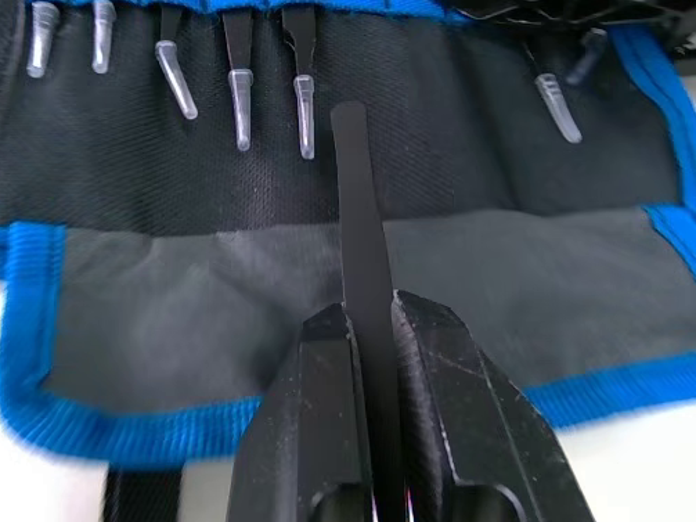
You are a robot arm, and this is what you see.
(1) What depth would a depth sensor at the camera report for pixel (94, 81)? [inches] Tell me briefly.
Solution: 5.3 in or so.
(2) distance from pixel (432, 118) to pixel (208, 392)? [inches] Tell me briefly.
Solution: 3.7 in or so.
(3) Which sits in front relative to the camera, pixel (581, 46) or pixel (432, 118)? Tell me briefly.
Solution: Pixel (432, 118), by the look of it.
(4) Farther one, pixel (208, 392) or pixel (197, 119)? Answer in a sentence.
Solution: Pixel (197, 119) is the farther one.
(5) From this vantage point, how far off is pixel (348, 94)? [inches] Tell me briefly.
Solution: Depth: 5.8 in.
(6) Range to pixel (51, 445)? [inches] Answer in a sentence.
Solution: I'd estimate 3.8 in.
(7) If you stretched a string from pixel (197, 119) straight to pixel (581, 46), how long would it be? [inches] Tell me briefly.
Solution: Roughly 4.9 in in a straight line.
